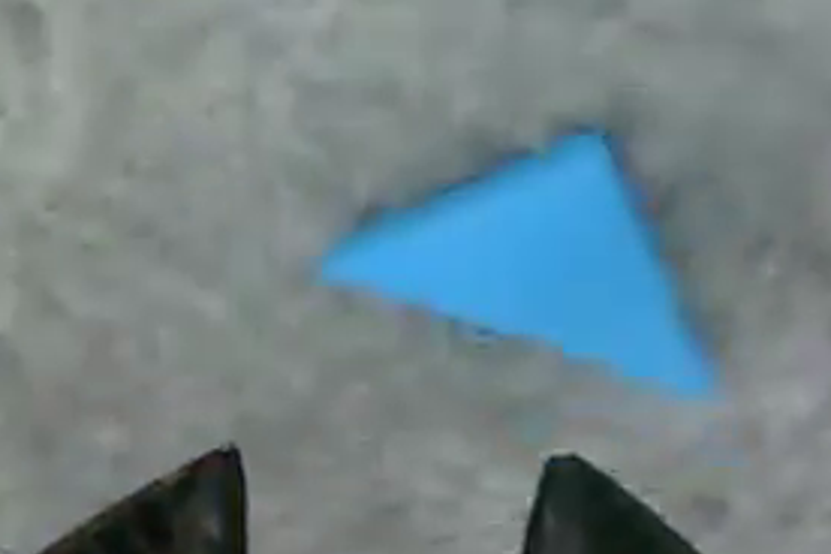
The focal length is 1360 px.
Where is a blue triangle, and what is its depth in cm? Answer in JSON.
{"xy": [540, 251], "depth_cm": 15.0}
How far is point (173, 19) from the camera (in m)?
0.150
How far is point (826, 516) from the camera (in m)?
0.168
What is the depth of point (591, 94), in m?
0.148
